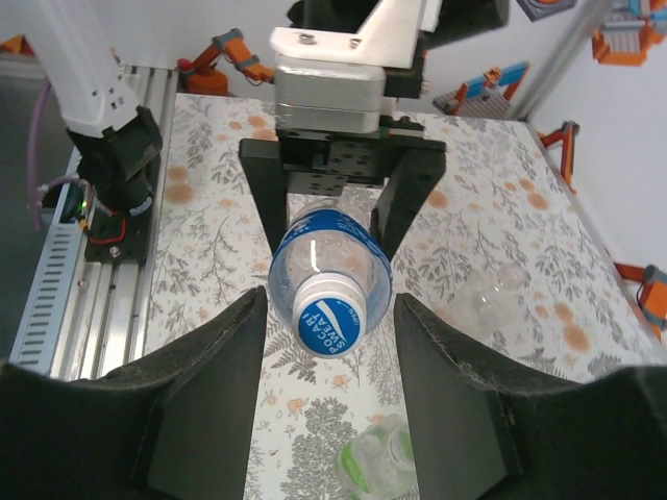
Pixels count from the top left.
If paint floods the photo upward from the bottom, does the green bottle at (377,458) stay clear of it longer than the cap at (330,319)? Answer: no
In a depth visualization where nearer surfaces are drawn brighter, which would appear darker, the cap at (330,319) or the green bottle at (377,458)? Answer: the green bottle
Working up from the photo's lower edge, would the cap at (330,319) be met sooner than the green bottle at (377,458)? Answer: no
